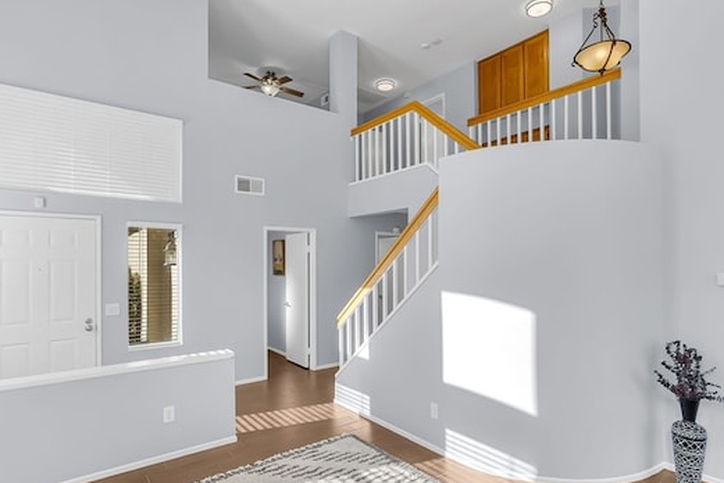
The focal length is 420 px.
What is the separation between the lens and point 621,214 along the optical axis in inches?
110

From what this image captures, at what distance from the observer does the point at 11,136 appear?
4.00 m

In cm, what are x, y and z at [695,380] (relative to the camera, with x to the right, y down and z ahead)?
(216, 91, 261)

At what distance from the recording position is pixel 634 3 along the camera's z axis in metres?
3.62

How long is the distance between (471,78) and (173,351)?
6137 millimetres

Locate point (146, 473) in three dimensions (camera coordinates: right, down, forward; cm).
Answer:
(-155, 169, 298)

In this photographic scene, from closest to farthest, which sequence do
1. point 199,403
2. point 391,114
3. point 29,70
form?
point 199,403 < point 29,70 < point 391,114

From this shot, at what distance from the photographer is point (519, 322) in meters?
2.86

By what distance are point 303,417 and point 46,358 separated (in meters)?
2.56

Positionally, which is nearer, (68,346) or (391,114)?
(68,346)

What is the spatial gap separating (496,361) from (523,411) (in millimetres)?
372

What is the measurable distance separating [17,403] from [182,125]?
3.31 metres

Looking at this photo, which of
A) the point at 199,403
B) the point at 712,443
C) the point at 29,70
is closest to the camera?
the point at 712,443

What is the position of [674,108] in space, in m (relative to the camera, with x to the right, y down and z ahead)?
(2.26, -0.95, 3.00)

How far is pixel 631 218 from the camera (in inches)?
111

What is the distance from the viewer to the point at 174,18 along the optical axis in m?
4.97

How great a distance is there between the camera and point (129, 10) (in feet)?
15.3

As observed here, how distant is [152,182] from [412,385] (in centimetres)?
358

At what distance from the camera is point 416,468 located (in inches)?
117

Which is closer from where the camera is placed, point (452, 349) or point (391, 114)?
point (452, 349)

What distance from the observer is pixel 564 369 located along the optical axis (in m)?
2.73

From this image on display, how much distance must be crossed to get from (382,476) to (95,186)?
397 centimetres
